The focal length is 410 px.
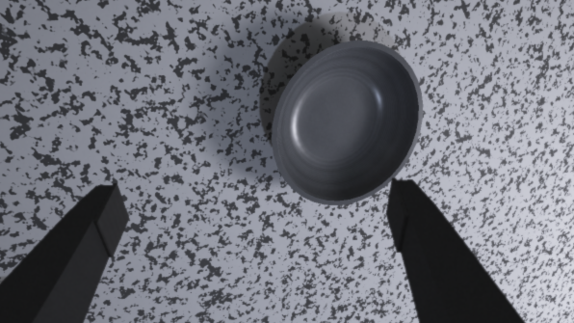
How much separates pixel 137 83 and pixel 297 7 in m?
0.091

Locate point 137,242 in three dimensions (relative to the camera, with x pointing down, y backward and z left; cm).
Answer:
(4.5, -23.2, 8.4)

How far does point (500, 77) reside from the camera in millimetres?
285

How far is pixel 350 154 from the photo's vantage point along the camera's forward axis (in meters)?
0.257

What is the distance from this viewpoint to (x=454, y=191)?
1.009 feet

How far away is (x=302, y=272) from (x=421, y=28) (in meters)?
0.174

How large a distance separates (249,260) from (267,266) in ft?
0.045

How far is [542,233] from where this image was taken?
36.6 centimetres

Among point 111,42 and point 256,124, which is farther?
point 256,124

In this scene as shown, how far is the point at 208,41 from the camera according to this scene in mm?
208

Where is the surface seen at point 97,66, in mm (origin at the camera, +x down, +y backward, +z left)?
(-44, -194, 88)

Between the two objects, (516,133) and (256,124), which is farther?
(516,133)

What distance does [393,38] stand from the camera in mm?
244

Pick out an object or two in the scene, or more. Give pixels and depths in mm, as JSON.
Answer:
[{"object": "bowl", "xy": [347, 122], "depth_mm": 249}]

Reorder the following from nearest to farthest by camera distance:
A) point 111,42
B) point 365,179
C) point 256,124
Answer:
point 111,42 → point 256,124 → point 365,179

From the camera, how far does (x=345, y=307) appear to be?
0.309m

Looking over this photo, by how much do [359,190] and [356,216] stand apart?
0.120 ft

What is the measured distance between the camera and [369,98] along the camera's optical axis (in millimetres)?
248
